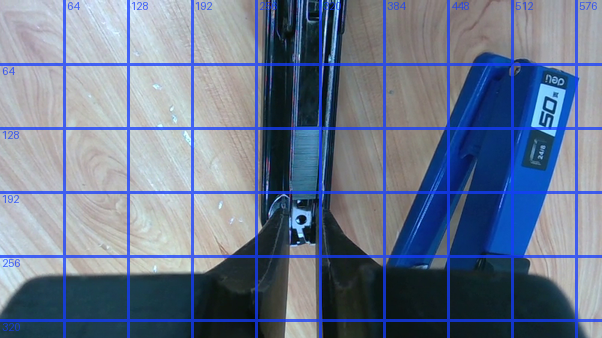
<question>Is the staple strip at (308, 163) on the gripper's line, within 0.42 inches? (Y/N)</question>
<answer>N</answer>
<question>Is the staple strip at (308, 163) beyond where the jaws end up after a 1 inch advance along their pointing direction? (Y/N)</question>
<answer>N</answer>
